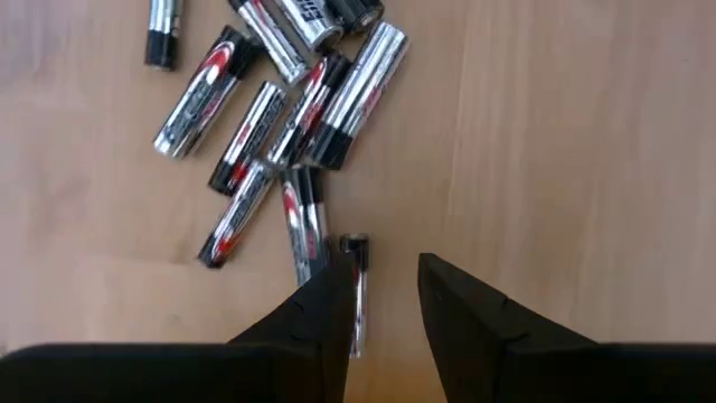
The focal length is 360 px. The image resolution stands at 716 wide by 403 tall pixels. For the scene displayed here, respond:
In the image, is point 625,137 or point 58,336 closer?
point 625,137

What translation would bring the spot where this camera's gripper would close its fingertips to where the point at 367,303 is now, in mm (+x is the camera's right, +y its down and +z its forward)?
(-8, 16, 21)

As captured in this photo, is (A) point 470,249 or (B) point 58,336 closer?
(A) point 470,249

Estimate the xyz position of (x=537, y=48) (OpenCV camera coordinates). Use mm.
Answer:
(57, -51, 116)

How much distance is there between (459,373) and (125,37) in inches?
6.21

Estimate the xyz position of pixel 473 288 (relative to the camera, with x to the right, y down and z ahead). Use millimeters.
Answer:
(25, 18, 80)

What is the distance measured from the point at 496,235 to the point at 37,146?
179 millimetres

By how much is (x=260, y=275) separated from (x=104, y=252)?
0.215ft

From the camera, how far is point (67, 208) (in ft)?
0.470

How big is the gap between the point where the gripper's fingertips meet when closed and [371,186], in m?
0.031

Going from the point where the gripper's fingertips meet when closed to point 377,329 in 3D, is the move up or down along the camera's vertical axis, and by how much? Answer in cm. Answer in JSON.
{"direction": "down", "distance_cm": 2.6}

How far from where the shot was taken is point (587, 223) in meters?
0.118

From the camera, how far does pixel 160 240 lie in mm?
139

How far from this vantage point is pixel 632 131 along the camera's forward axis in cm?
11.4

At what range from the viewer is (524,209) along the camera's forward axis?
0.120m

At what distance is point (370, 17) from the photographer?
0.113m

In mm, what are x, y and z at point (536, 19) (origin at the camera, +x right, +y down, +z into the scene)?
(56, -60, 116)

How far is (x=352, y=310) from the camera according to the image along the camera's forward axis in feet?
0.288

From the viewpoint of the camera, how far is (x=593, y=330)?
0.396ft

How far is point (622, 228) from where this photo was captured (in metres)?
0.117

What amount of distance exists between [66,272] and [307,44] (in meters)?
0.133

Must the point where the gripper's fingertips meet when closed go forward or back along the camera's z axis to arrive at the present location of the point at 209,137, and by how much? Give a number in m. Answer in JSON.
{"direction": "forward", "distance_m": 0.023}

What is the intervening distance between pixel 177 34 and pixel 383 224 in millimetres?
99

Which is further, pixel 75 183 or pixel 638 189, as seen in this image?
pixel 75 183

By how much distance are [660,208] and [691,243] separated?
0.015 m
